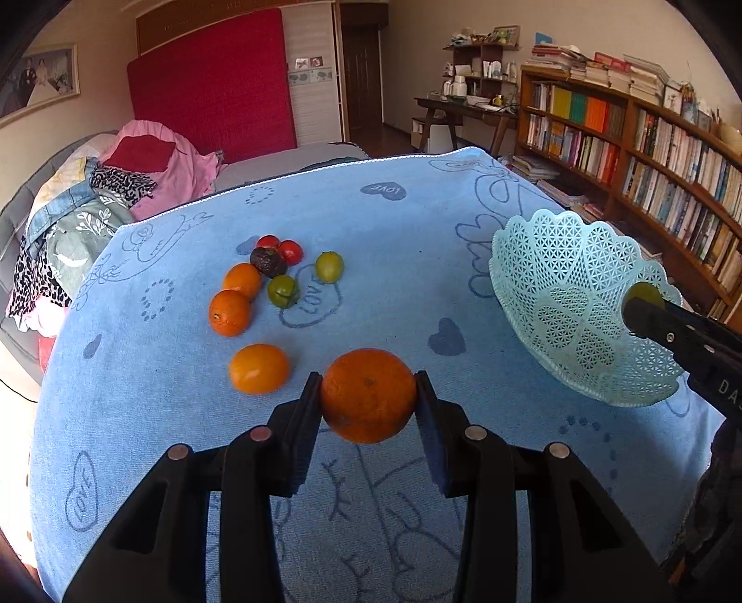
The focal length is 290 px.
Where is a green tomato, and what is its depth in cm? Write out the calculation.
Pixel: (328, 266)
Edge pixels: (329, 251), (329, 283)
Size in pixels = 283 - 251 = 32 px
True size: about 3.0 cm
Depth = focal length * true size / size in pixels = 290 * 3.0 / 32 = 27.2 cm
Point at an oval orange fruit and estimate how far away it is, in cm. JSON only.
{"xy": [230, 311], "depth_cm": 21.2}
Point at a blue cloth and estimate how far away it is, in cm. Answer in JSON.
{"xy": [137, 380], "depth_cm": 18.9}
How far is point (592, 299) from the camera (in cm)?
22.6
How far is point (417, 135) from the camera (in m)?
2.691
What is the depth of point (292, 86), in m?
2.398
